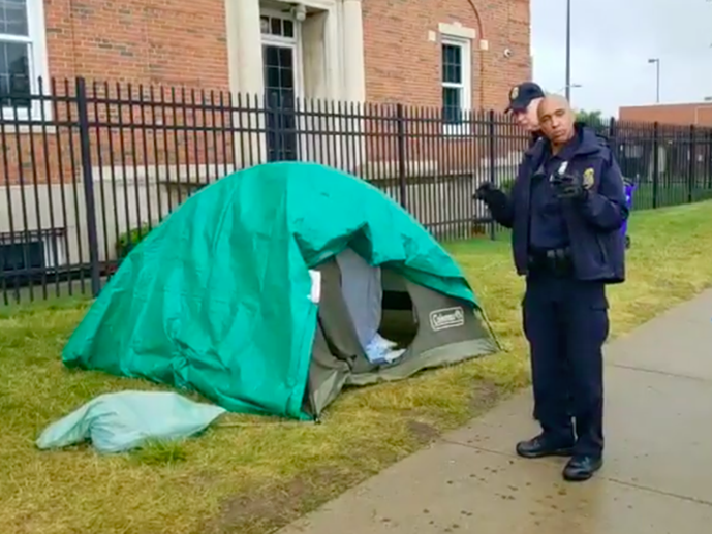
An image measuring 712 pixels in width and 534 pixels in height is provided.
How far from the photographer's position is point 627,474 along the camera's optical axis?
422 cm

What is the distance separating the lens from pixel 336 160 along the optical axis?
1196 cm

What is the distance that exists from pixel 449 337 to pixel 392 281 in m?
0.60

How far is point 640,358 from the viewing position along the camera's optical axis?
6567mm

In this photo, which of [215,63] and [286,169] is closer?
[286,169]

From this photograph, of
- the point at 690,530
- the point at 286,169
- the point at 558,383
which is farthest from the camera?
the point at 286,169

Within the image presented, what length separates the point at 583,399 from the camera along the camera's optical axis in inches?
163

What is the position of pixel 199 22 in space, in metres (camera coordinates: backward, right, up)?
(-12.72, -2.39, 3.75)

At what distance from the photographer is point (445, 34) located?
1788 cm

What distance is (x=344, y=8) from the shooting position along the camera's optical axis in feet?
49.7

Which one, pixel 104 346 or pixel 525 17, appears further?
pixel 525 17

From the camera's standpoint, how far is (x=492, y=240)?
1392cm

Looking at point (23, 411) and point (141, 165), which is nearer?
point (23, 411)

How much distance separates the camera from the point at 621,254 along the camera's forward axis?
4.04 meters

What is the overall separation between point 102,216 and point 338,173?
4.42 meters

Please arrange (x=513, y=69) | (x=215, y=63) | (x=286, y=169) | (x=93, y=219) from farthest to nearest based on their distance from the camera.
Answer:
(x=513, y=69) > (x=215, y=63) > (x=93, y=219) > (x=286, y=169)

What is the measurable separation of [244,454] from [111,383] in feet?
5.35

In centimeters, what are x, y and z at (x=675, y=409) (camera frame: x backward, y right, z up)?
(-530, 205, -91)

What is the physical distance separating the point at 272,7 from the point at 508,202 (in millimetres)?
11272

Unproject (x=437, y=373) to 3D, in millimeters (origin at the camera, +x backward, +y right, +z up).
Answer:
(-5852, 577, -752)

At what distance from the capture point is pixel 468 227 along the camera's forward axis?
47.5 feet

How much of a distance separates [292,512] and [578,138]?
7.37 feet

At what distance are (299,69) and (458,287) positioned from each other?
10.3 meters
